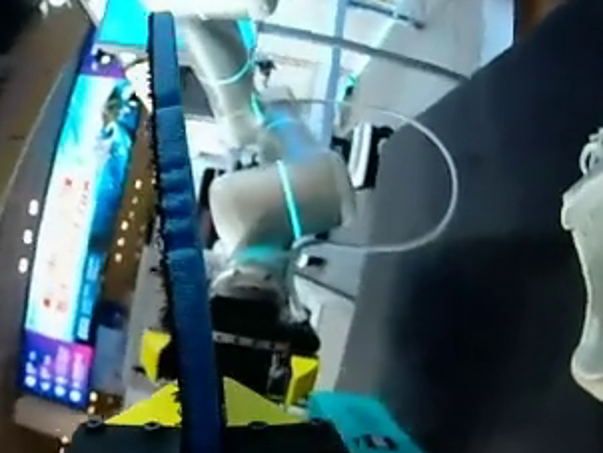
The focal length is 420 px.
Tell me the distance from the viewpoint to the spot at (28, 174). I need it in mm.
The depth is 4973 mm.
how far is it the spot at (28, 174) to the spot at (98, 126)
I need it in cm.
approx 155.5 cm
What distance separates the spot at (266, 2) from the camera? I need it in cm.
The depth is 46.5 cm.
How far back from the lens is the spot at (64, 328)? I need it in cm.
The spot at (64, 328) sits about 588.7 cm away.
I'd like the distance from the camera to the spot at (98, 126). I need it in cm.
Somewhere near 611.9 cm.
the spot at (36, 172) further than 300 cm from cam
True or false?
True.
